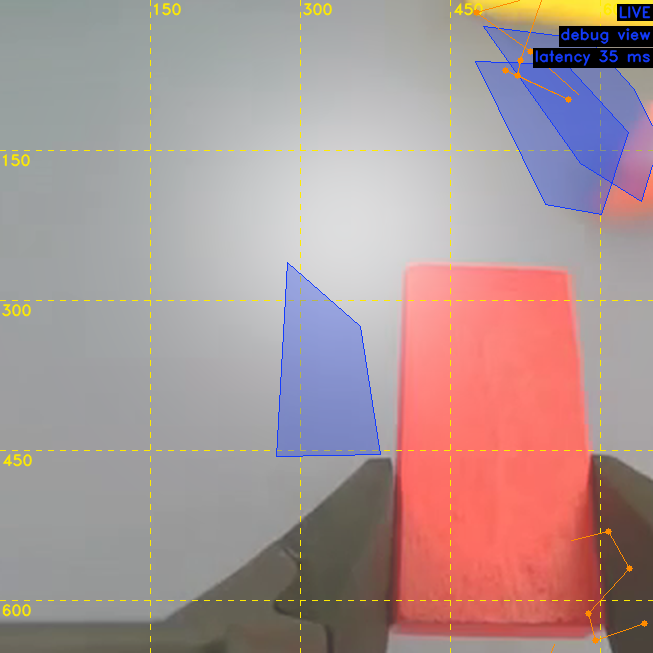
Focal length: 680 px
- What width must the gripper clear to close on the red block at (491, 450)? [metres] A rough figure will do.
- 0.03 m
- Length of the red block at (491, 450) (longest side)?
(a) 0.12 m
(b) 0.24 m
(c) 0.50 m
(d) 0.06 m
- (d) 0.06 m
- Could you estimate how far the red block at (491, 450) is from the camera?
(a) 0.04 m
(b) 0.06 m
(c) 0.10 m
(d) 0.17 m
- (c) 0.10 m
